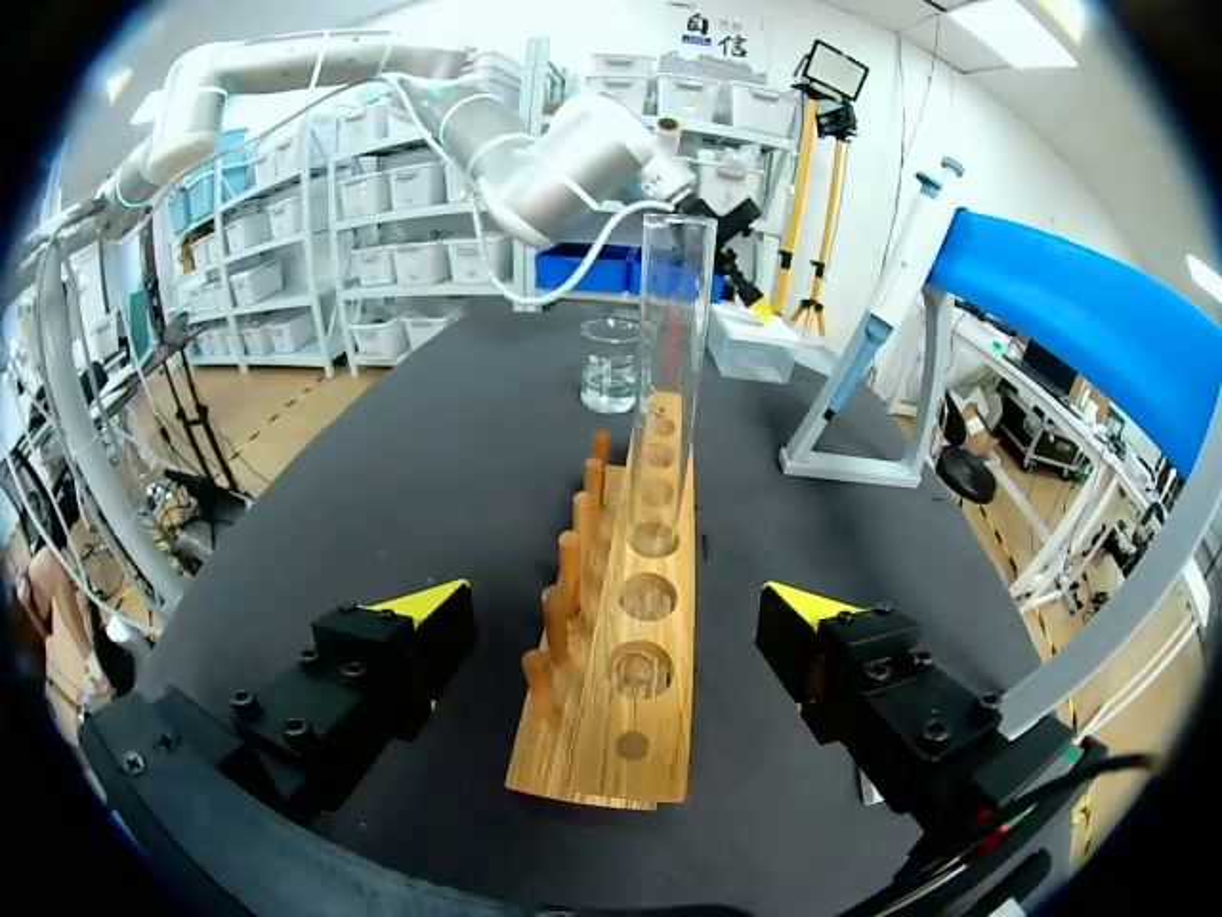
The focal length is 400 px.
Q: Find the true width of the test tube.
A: 1.8 centimetres.
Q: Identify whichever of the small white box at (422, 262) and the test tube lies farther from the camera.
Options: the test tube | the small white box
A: the small white box
